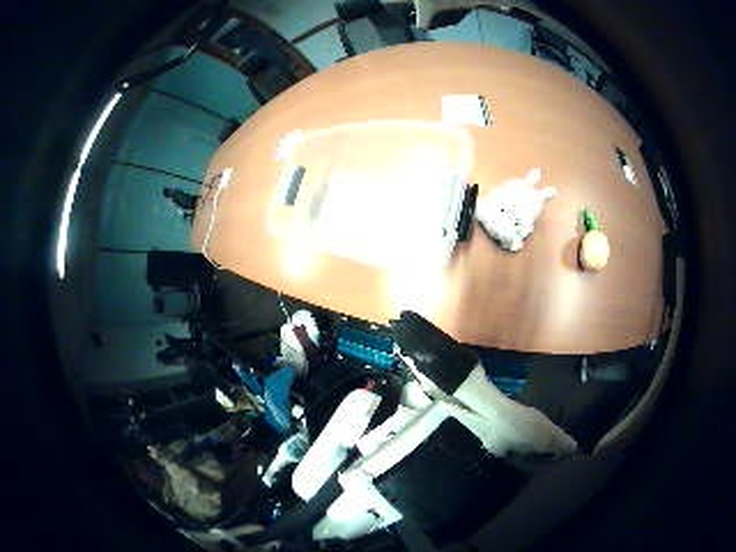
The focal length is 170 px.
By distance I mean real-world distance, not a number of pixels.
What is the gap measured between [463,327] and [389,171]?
1.545 ft

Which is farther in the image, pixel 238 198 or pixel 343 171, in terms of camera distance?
pixel 238 198

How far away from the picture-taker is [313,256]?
1.898ft

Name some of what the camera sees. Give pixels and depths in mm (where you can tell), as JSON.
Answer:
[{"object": "white plush toy", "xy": [511, 212], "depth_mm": 276}, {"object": "clear container", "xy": [380, 196]}, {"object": "small orange toy", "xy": [594, 244]}]

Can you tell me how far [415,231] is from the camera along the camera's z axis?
1.408 ft

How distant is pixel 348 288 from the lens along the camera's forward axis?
51.7 cm

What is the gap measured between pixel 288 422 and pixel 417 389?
0.498 meters

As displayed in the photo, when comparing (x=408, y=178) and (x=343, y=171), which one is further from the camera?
(x=343, y=171)

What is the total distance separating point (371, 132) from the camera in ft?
1.074

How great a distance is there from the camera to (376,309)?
1.568ft

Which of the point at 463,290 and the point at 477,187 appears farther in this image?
the point at 463,290

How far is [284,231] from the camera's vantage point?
15.43 inches

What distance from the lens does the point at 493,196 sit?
0.987 ft

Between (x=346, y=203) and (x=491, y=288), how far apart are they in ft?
1.545

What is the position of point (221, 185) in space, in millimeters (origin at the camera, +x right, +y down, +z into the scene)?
(-1170, -707, 1053)

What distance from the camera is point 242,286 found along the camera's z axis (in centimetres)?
218.5

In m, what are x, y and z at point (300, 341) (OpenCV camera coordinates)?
(-0.454, 0.492, 1.118)

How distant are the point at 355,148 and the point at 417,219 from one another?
255 mm
